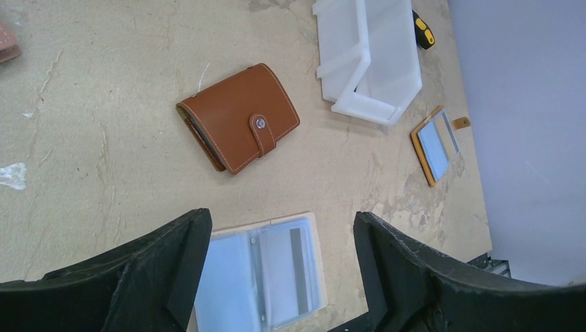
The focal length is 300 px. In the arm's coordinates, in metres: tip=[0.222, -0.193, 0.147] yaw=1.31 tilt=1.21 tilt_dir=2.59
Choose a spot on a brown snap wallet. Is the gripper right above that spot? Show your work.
Brown snap wallet: at (238, 115)
Where the gripper would land: (188, 230)
Error right in the image ≈ 0.028 m
Error up in the image ≈ 0.105 m
Image right, in the arm's axes = (cos(yaw), sin(yaw)) = (cos(1.31), sin(1.31)) = (0.258, 0.966)
Image up, in the arm's axes = (-sin(yaw), cos(yaw)) = (-0.966, 0.258)
Move = error right × image right + error up × image up = 0.028 × (0.258, 0.966) + 0.105 × (-0.966, 0.258) = (-0.094, 0.054) m
New position = tip + move = (0.222, -0.193) + (-0.094, 0.054) = (0.128, -0.139) m
Distance to move = √((-0.094)² + 0.054²) = 0.108 m
Lined up (within 0.02 m)? 0.108 ≥ 0.02, so no
